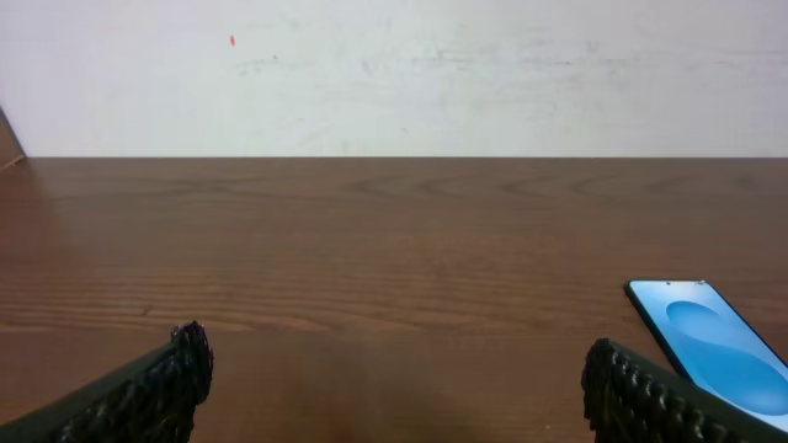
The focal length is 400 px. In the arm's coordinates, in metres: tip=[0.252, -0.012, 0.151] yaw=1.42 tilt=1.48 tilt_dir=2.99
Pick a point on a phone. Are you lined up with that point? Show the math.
Phone: at (720, 356)
Going straight down, the gripper lands: below the picture
Offset right in the picture ≈ 0.240 m
Offset up in the picture ≈ 0.135 m
Picture right, in the arm's axes = (cos(yaw), sin(yaw)) = (cos(1.42), sin(1.42)) = (0.150, 0.989)
Picture up, in the arm's axes = (-sin(yaw), cos(yaw)) = (-0.989, 0.150)
Move = offset right * picture right + offset up * picture up = 0.240 * (0.150, 0.989) + 0.135 * (-0.989, 0.150) = (-0.098, 0.258) m
Target = tip + move = (0.252, -0.012) + (-0.098, 0.258) = (0.154, 0.246) m
Length of the move = sqrt((-0.098)^2 + 0.258^2) = 0.276 m
Lined up (within 0.02 m)? 0.276 >= 0.02, so no
